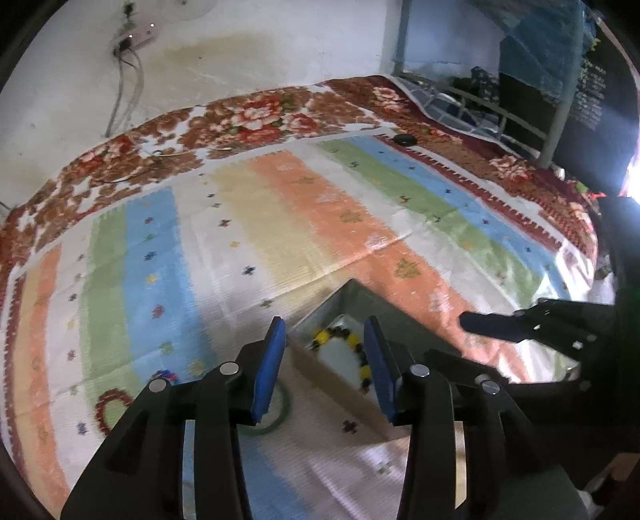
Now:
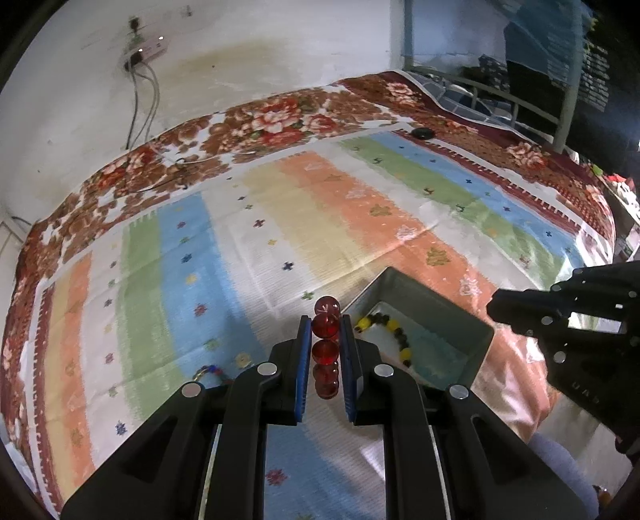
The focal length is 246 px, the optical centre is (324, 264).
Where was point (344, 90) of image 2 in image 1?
[329, 91]
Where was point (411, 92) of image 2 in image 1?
[397, 98]
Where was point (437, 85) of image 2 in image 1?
[425, 93]
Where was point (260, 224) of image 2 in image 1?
[225, 224]
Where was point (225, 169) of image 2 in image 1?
[198, 165]
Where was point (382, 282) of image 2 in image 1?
[344, 294]
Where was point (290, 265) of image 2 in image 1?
[251, 270]
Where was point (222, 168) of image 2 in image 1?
[196, 163]
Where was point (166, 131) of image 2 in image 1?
[146, 121]
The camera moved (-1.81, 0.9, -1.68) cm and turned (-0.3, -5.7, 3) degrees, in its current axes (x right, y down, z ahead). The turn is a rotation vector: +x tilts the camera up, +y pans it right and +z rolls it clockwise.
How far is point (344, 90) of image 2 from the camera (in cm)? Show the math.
Same point in image 1: (329, 91)
Lens distortion: too large to triangulate
Depth by eye ≈ 79.7 cm
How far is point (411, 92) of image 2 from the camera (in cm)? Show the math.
Same point in image 1: (397, 98)
Lens distortion: too large to triangulate
Depth by eye ≈ 82.1 cm
